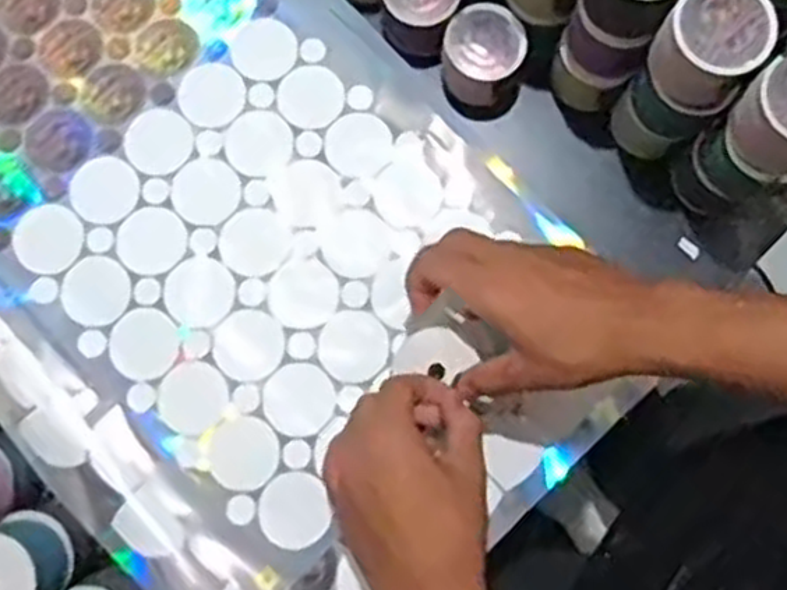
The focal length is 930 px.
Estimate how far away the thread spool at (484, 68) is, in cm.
66.5
